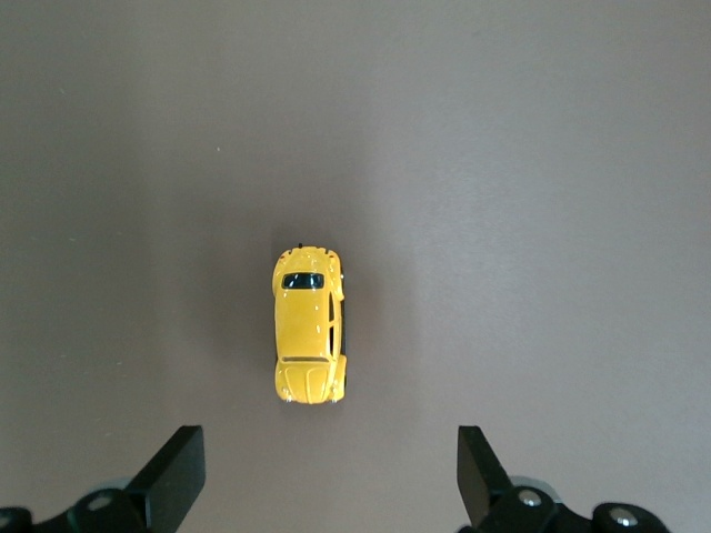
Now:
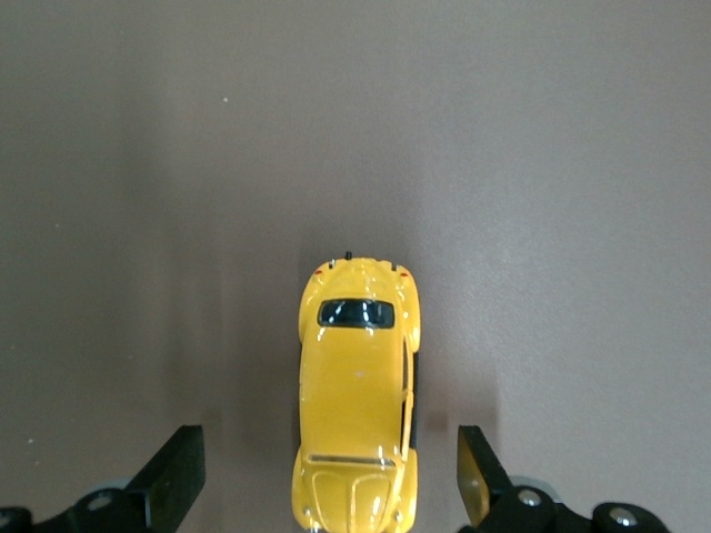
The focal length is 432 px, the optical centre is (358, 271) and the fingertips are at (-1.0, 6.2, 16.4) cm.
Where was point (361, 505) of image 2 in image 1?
[312, 385]
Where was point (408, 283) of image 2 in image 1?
[334, 261]
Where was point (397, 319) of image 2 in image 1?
[326, 283]
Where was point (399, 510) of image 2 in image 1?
[334, 386]
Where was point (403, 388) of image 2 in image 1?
[330, 320]
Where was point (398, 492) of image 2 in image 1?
[332, 377]
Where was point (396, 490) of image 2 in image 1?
[331, 375]
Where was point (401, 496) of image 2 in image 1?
[335, 380]
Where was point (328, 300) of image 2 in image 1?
[288, 273]
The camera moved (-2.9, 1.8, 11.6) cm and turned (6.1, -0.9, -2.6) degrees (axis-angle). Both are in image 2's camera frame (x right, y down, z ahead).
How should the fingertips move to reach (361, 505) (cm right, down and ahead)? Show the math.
Match in image 1: (312, 385)
Lens distortion: small
Without the rotation = (312, 385) rotated by (-6.1, 0.9, 2.6) degrees = (311, 433)
Shift in y = 433 - 505 = -72 px
Pixels from centre = 433 - 271 = 162 px
Depth = (focal length * move down - pixels from centre * move ahead) / shift = (432 * 1.8 - 162 * 11.6) / (-72) = (777.6 - 1879.2) / (-72) = -1101.6 / (-72) = 15.3 cm
Right of the camera = (x - centre x) * depth / focal length = (361 - 358) * 15.3 / 432 = 0.1 cm
Down from the camera = (y - centre y) * depth / focal length = (505 - 271) * 15.3 / 432 = 8.3 cm
Offset = (right, down, depth) - fingertips = (0.1, 8.3, 15.3) - (-1.0, 6.2, 16.4) = (1.1, 2.1, -1.1) cm
Between the fingers? no
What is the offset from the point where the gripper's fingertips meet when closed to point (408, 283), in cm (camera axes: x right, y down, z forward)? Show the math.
Match in image 1: (334, 261)
Lens distortion: small
Without the rotation = (334, 261) rotated by (-6.1, 0.9, 2.6) degrees = (340, 306)
Shift in x = 340 - 408 = -68 px
Pixels from centre = 340 - 358 = -18 px
Depth = (focal length * move right - pixels from centre * move ahead) / shift = (432 * (-2.9) - (-18) * 11.6) / (-68) = (-1252.8 - (-208.8)) / (-68) = -1044 / (-68) = 15.4 cm
Right of the camera = (x - centre x) * depth / focal length = (408 - 358) * 15.4 / 432 = 1.8 cm
Down from the camera = (y - centre y) * depth / focal length = (283 - 271) * 15.4 / 432 = 0.4 cm
Offset = (right, down, depth) - fingertips = (1.8, 0.4, 15.4) - (-1.0, 6.2, 16.4) = (2.8, -5.8, -1.0) cm
Between the fingers? no
